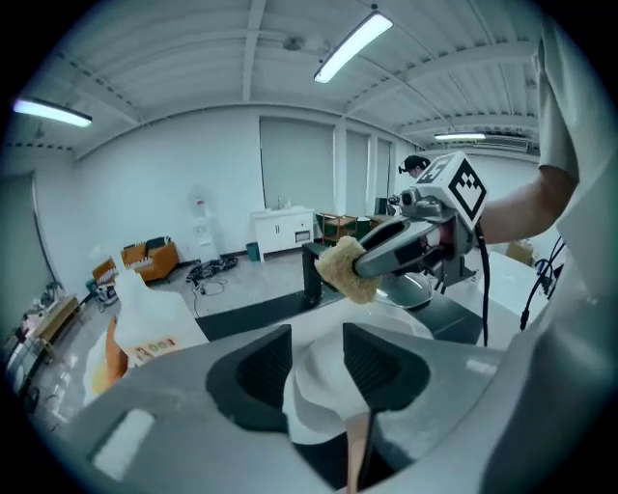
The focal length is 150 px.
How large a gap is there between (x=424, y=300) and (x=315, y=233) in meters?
2.54

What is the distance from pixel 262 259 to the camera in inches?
93.27

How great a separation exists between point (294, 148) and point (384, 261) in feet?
10.09

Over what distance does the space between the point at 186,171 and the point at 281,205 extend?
178.5 cm

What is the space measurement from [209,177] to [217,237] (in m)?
1.08

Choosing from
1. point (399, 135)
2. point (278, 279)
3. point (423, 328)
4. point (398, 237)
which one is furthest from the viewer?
point (399, 135)

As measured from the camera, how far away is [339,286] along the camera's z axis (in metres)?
0.18

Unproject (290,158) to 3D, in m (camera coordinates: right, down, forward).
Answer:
(-0.426, -1.767, 2.500)

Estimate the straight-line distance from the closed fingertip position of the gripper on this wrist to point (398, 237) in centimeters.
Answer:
12.6

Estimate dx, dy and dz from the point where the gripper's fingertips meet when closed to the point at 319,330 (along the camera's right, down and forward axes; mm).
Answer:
(11, 173, 274)

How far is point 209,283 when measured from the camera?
1802 mm

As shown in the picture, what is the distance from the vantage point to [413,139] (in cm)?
289.2

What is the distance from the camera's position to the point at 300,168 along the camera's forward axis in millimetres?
2649

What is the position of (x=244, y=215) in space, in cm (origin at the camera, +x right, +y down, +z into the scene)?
(-122.7, -64.1, 246.7)

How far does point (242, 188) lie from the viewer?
2.30 meters

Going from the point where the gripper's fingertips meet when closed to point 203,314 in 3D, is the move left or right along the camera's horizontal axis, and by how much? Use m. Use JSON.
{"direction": "left", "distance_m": 1.203}

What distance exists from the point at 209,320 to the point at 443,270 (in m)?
0.57

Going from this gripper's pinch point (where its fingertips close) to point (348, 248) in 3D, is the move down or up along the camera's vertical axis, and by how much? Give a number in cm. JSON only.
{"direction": "up", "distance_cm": 5.6}

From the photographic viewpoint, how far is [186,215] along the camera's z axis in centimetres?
203.2

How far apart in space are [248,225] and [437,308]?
2.78 metres

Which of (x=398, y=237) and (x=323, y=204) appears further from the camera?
(x=323, y=204)

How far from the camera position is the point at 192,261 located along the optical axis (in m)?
2.31

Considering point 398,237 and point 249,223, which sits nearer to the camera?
point 398,237

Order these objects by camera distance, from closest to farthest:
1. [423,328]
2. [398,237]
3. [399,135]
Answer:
1. [398,237]
2. [423,328]
3. [399,135]

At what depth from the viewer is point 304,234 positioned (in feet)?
8.38

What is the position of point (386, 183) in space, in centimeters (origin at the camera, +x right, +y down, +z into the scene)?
(201.0, -182.5, 350.3)

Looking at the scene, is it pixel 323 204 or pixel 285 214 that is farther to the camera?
pixel 323 204
